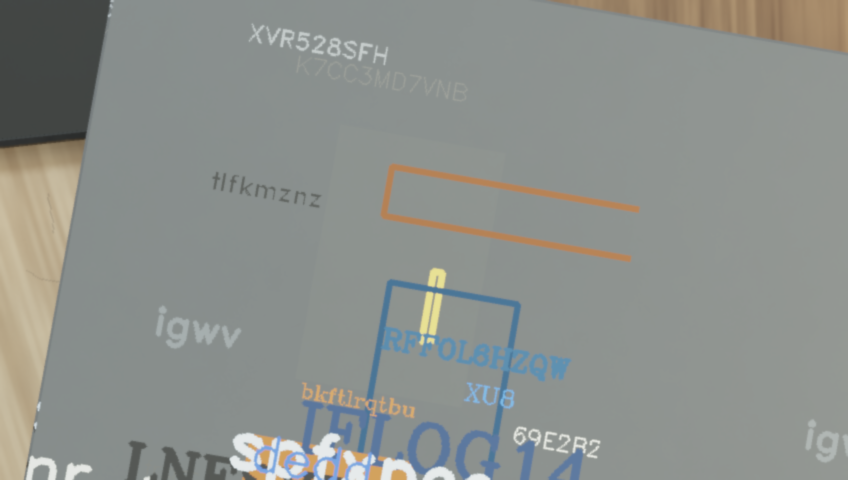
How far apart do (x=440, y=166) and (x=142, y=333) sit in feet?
0.262

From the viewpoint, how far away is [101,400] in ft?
1.442

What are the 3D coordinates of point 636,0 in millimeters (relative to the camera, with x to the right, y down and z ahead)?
(61, -69, 539)

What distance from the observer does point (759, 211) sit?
44.1cm

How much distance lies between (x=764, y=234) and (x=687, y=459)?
56 millimetres

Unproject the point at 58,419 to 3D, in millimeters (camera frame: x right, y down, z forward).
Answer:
(-85, 42, 439)

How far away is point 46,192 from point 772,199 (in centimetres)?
21.2

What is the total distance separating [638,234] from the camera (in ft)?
1.447

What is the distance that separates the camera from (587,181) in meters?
0.442

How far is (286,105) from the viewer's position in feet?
1.451

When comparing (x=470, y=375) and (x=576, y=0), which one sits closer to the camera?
(x=470, y=375)

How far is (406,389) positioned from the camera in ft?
1.443

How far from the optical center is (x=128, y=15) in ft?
1.454

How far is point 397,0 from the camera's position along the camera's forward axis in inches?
17.45

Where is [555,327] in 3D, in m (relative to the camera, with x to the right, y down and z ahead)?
(0.031, 0.020, 0.440)

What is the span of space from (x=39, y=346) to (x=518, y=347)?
162mm

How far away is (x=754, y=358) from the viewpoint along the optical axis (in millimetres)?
440

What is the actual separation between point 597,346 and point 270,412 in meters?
0.078

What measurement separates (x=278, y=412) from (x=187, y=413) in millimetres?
21

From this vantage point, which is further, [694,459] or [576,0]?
[576,0]
